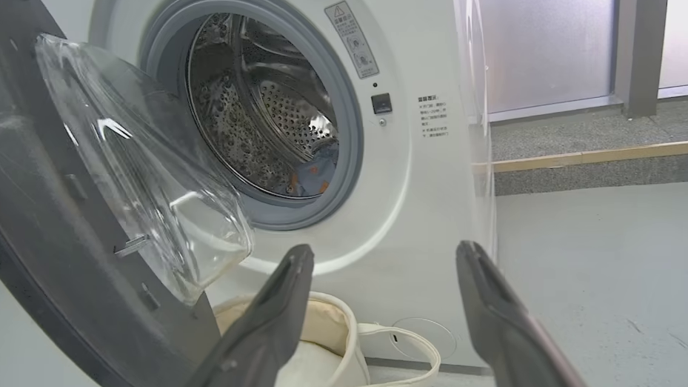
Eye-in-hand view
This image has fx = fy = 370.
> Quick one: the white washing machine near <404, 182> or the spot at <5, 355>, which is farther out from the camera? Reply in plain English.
Of the spot at <5, 355> and the white washing machine near <404, 182>, the camera is farther from the spot at <5, 355>.
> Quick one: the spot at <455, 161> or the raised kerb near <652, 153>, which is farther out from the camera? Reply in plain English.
Of the raised kerb near <652, 153> and the spot at <455, 161>, the camera is farther from the raised kerb near <652, 153>.
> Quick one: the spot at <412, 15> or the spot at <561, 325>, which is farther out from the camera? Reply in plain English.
Of the spot at <561, 325> and the spot at <412, 15>, the camera is farther from the spot at <561, 325>.
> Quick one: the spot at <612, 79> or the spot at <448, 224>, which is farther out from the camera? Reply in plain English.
Of the spot at <448, 224> and the spot at <612, 79>, the camera is farther from the spot at <612, 79>.
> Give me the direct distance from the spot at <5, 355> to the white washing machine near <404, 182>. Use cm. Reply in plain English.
The Euclidean distance from the spot at <5, 355> to the white washing machine near <404, 182> measures 133.7 cm.
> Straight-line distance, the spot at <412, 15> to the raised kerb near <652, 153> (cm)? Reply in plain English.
The vector from the spot at <412, 15> to the raised kerb near <652, 153> has a length of 95.2 cm.
